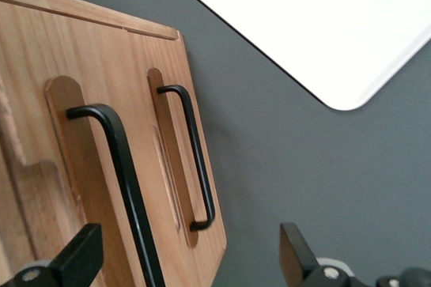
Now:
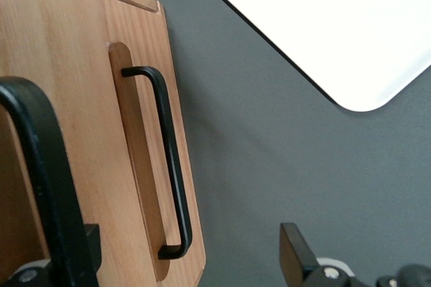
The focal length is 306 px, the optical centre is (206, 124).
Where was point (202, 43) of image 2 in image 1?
[214, 62]
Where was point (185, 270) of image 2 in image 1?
[210, 244]
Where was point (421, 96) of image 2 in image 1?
[394, 95]
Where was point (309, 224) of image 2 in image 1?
[311, 206]
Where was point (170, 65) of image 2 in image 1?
[190, 81]
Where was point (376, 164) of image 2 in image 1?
[363, 152]
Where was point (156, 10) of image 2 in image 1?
[176, 38]
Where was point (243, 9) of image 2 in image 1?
[246, 34]
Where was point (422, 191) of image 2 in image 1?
[402, 173]
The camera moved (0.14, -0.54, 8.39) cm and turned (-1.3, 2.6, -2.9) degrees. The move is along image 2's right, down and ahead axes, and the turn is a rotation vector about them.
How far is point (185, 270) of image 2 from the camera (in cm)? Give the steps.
In image 1: (210, 244)
Lens distortion: small
Corrected for the turn = (210, 244) rotated by (1.3, -2.6, 2.9) degrees = (190, 236)
Parallax in y = 236 − 270 = -34 px
Pixels from centre = 236 − 124 = 112 px
Depth = (focal length × move down − pixels from centre × move ahead) / parallax = (306 × (-0.54) − 112 × 8.39) / (-34) = (-165.24 − 939.68) / (-34) = -1104.92 / (-34) = 32.5 cm
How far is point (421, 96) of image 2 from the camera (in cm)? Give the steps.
In image 1: (394, 95)
Lens distortion: small
Corrected for the turn = (394, 95) rotated by (1.3, -2.6, 2.9) degrees = (377, 98)
Parallax in x = 377 − 421 = -44 px
Pixels from centre = 377 − 206 = 171 px
Depth = (focal length × move right − pixels from centre × move ahead) / parallax = (306 × 0.14 − 171 × 8.39) / (-44) = (42.84 − 1434.69) / (-44) = -1391.85 / (-44) = 31.6 cm
